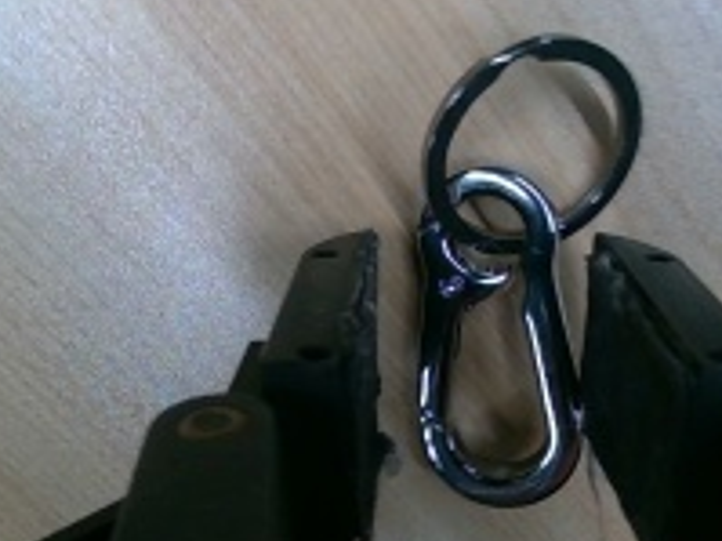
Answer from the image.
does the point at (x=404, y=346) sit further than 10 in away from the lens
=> No
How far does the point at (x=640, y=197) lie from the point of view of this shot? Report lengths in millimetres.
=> ~108 mm
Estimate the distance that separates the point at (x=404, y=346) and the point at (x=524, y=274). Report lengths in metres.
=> ~0.020 m
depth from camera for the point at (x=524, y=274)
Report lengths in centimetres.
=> ~10.8 cm
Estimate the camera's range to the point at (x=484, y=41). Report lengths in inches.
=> ~4.0 in
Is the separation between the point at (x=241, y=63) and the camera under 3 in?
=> No
